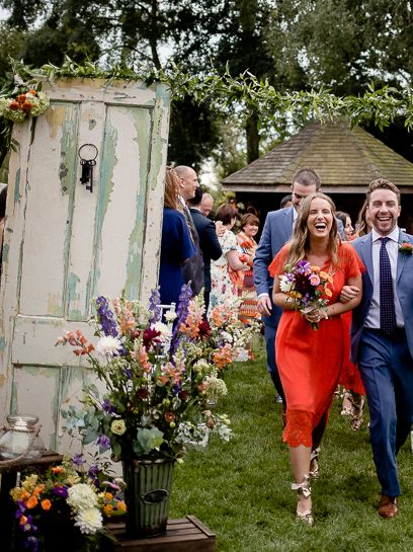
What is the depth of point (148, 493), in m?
3.998
